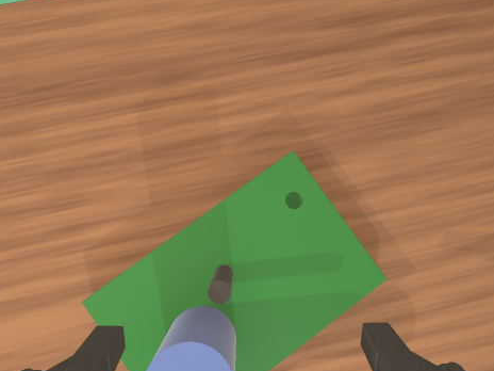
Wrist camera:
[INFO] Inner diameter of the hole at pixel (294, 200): 0.5 inches
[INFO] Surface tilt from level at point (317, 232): 0 deg
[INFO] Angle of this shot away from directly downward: 3 deg
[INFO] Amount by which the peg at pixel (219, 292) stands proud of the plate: 1.7 inches
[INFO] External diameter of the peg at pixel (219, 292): 0.5 inches
